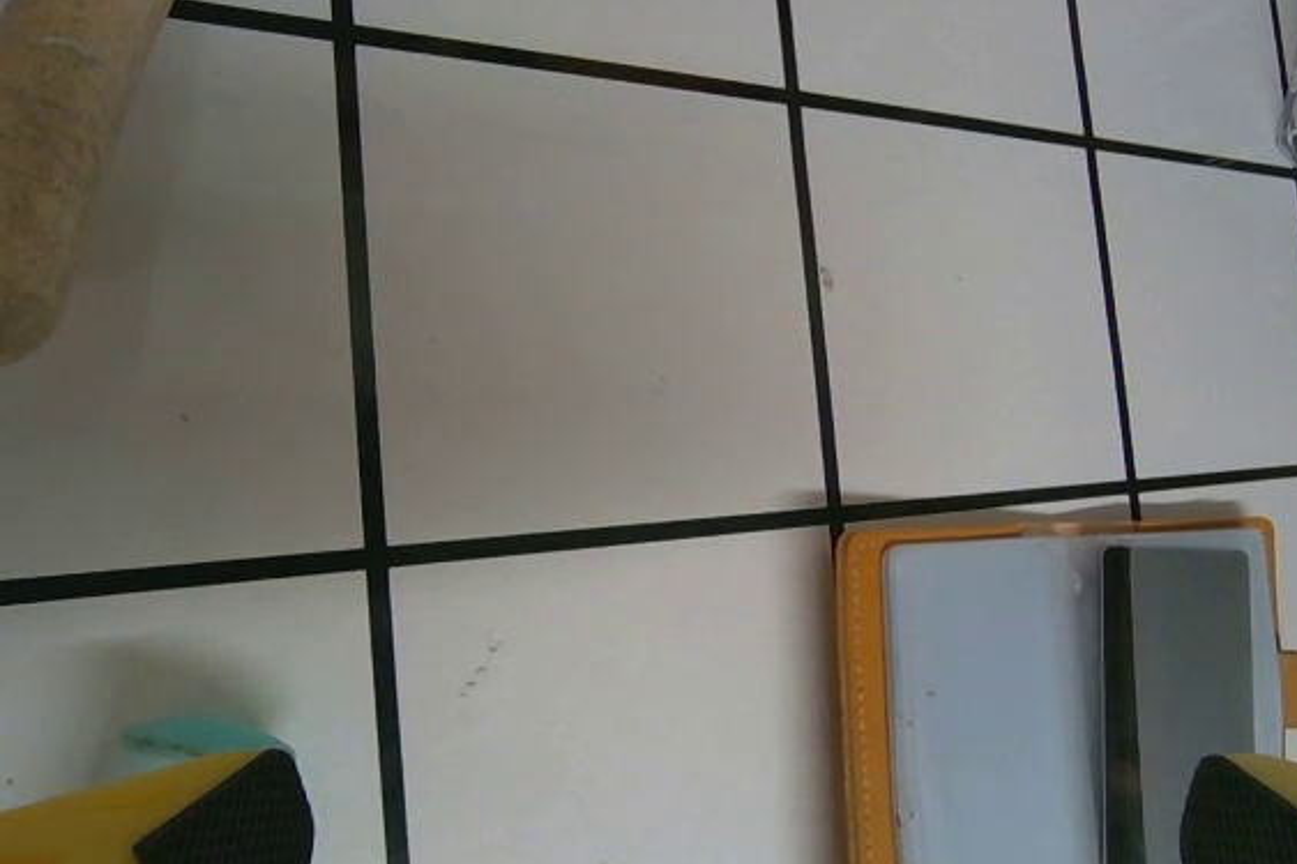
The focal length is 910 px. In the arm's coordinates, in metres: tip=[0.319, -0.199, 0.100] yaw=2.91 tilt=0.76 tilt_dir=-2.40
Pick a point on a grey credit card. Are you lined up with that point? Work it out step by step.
Grey credit card: at (1176, 607)
Where the gripper would land if lowered straight down: (516, 704)
Gap right in the picture ≈ 0.169 m
Gap up in the picture ≈ 0.017 m
Picture right, in the arm's axes = (cos(yaw), sin(yaw)) = (cos(2.91), sin(2.91)) = (-0.973, 0.230)
Picture up, in the arm's axes = (-sin(yaw), cos(yaw)) = (-0.230, -0.973)
Move = gap right × picture right + gap up × picture up = 0.169 × (-0.973, 0.230) + 0.017 × (-0.230, -0.973) = (-0.168, 0.022) m
Goal = tip + move = (0.319, -0.199) + (-0.168, 0.022) = (0.151, -0.177) m
Length of the move = √((-0.168)² + 0.022²) = 0.169 m
Lined up (within 0.02 m)? 0.169 ≥ 0.02, so no
